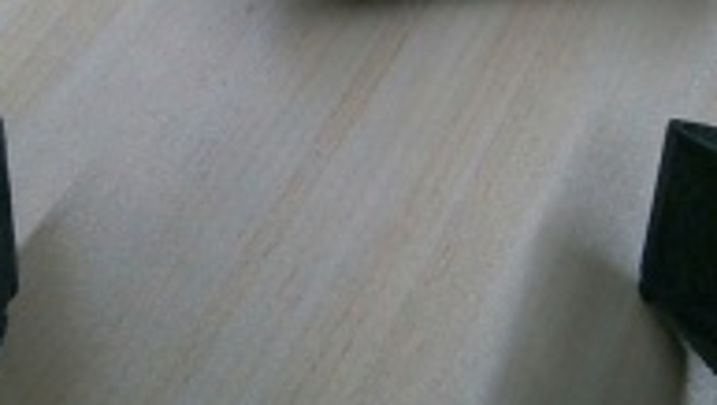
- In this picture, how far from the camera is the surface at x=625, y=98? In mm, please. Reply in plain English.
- Roughly 123 mm from the viewpoint.
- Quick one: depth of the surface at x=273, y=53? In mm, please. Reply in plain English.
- The depth is 119 mm.
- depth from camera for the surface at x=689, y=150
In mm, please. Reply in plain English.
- 88 mm from the camera.
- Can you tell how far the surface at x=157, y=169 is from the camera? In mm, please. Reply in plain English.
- That's 111 mm.
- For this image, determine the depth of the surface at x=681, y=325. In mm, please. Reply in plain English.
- 99 mm from the camera.
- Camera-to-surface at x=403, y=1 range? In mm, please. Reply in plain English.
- About 125 mm from the camera.
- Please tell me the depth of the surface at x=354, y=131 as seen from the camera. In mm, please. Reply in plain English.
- 116 mm or so.
